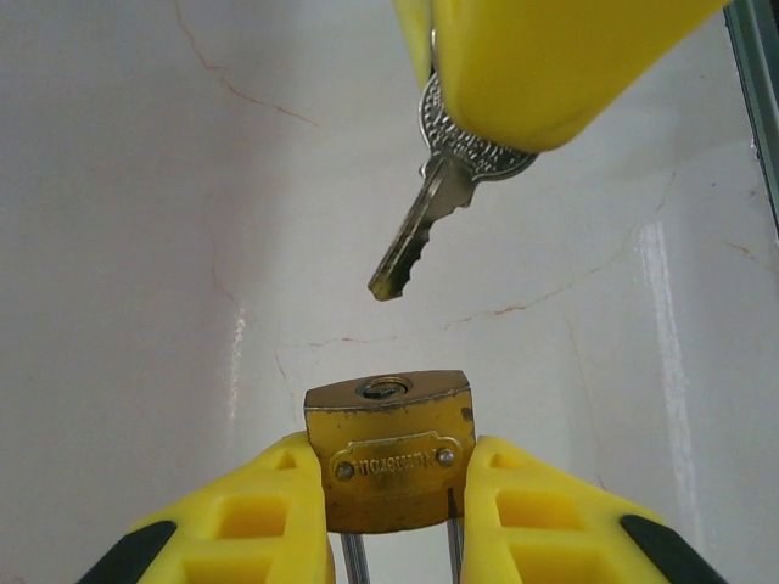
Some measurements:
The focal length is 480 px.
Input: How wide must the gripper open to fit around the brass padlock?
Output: Roughly 1.1 in
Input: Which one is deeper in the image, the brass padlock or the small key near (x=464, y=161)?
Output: The brass padlock
